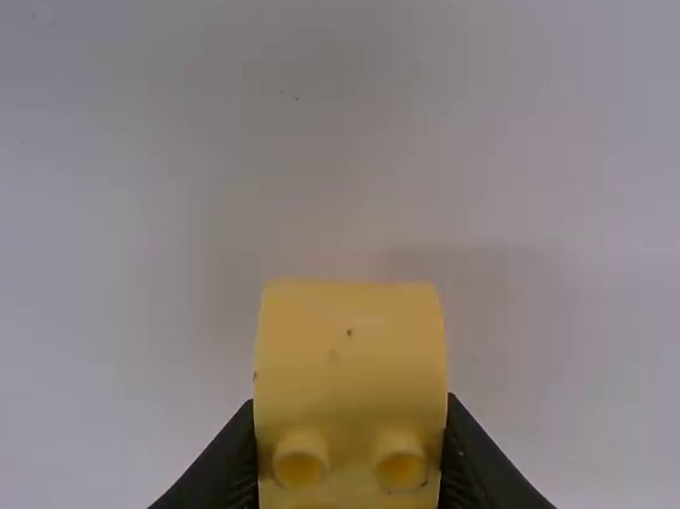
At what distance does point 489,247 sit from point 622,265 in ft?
0.12

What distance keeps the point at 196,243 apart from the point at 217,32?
46mm

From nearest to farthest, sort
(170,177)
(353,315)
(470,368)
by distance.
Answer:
(353,315) < (170,177) < (470,368)

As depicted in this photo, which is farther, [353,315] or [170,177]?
[170,177]

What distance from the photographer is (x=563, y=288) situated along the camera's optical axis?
0.12 m

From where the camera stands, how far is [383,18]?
0.10 metres

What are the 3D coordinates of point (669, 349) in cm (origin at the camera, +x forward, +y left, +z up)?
(13.1, -9.5, -2.7)

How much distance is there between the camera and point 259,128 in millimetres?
101

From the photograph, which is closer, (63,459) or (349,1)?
(349,1)

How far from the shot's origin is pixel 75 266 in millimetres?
109

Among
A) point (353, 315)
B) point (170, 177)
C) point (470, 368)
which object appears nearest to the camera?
point (353, 315)

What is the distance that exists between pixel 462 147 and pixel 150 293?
0.08m

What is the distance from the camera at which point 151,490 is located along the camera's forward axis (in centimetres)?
13.4

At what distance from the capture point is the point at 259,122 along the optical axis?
101mm

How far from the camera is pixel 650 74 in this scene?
0.10 meters

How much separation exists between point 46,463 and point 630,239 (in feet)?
0.55

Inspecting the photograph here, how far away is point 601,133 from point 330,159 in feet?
0.21

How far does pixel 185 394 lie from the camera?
0.12 meters

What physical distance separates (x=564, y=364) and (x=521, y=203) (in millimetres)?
51

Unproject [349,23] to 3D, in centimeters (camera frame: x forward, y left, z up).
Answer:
(9.6, -0.2, 4.8)

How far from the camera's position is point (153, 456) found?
0.425 ft

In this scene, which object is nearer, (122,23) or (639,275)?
(122,23)

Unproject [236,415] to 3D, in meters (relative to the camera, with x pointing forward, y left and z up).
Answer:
(0.083, 0.018, -0.029)
